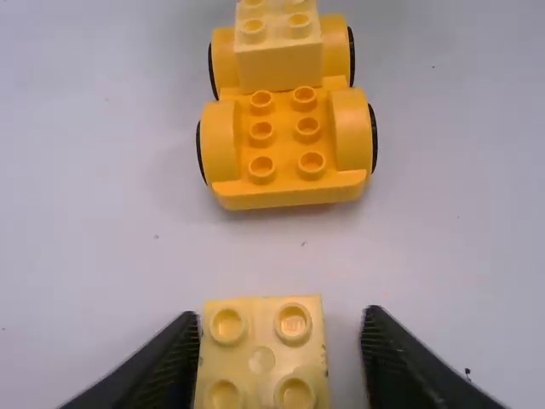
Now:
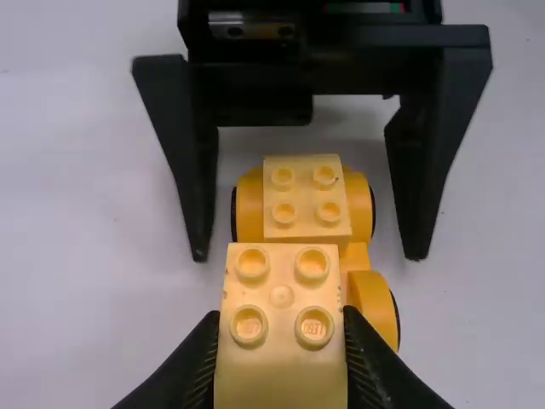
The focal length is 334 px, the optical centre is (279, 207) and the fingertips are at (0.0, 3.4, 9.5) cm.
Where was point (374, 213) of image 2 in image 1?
[352, 53]
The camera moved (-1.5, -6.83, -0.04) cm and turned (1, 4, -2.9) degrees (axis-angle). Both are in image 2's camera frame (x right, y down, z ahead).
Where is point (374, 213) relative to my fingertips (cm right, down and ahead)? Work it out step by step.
Match in image 1: (352, 53)
Lens distortion: small
With the camera's turn undone = (352, 53) rotated by (-1, -4, 2.9) degrees = (335, 65)
Disparity in y = 65 − 213 = -148 px
Pixels from centre = 65 − 207 = -142 px
Depth = (focal length × move down − pixels from centre × move ahead) / disparity = (334 × (-6.83) − (-142) × (-0.04)) / (-148) = (-2281.22 − 5.68) / (-148) = -2286.9 / (-148) = 15.5 cm
Right of the camera = (x − centre x) × depth / focal length = (374 − 279) × 15.5 / 334 = 4.4 cm
Down from the camera = (y − centre y) × depth / focal length = (213 − 207) × 15.5 / 334 = 0.3 cm
Offset = (right, down, depth) − fingertips = (4.4, 0.3, 15.5) − (0.0, 3.4, 9.5) = (4.4, -3.1, 6.0) cm
Is that point where the fingertips would close? no
